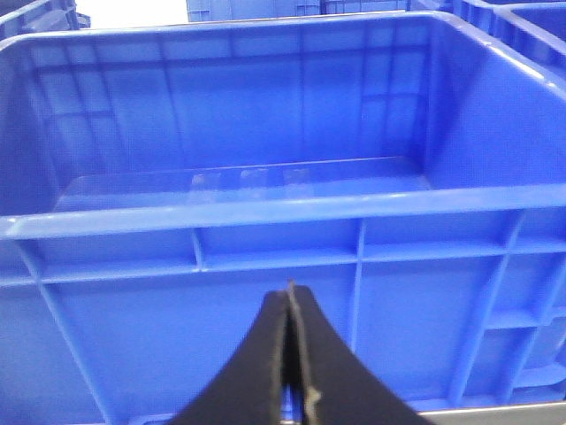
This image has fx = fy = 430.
Question: Give me the direct distance from the empty blue crate seen at 266,213 to the surface at 233,366. In centimetres, please. Reply in plain English.
Answer: 9 centimeters

Question: Give me the direct distance from the surface at 490,320 to the surface at 432,102. In centimetres, please. Reply in plain English.
Answer: 27 centimeters

Question: Give me the direct distance from the surface at 342,235 to the surface at 460,413. In centimetres, please. Reply in plain English.
Answer: 14 centimeters

Question: Give me the direct distance from the surface at 408,115 to the surface at 365,60. In centimetres, please. Reply in plain English.
Answer: 8 centimeters

Question: What is the depth value of the surface at 432,102, in centimetres? Reply in plain English.
Answer: Around 42 centimeters.

